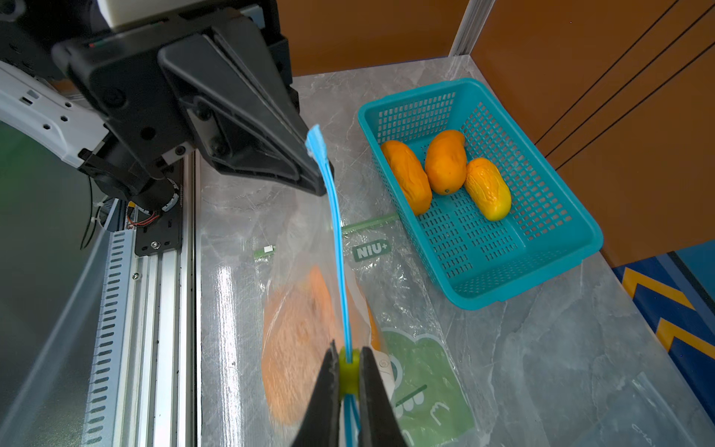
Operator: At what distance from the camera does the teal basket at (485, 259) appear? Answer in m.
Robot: 0.443
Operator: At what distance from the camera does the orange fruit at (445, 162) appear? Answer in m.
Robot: 0.444
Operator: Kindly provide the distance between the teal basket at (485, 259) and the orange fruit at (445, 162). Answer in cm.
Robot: 17.6
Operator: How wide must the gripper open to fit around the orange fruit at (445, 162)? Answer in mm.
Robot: 73
